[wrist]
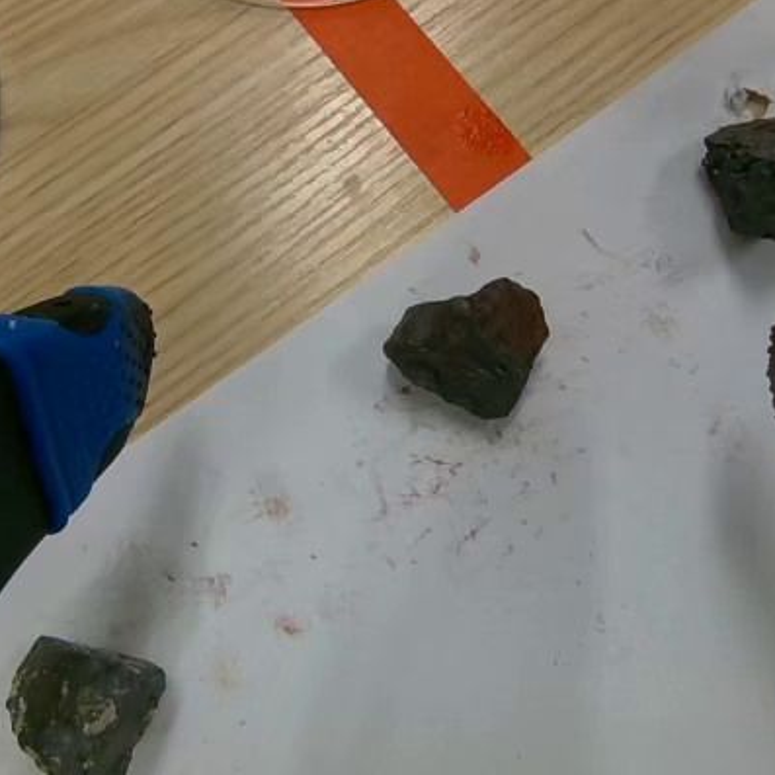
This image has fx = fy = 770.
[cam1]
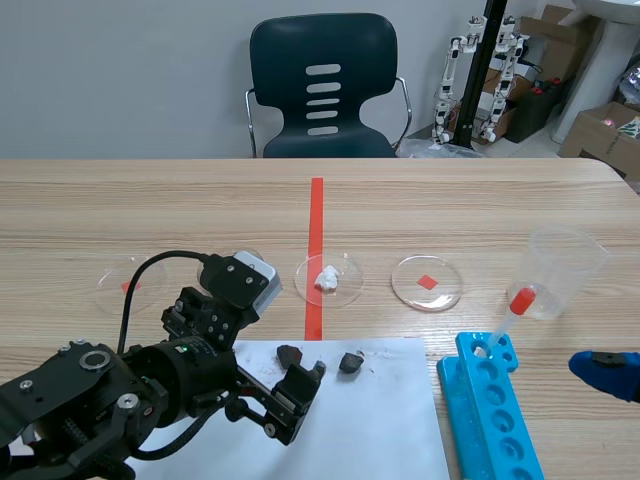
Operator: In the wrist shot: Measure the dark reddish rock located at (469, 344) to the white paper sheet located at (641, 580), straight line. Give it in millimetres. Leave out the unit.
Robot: 54
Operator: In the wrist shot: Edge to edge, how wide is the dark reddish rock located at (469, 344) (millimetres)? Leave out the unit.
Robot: 24
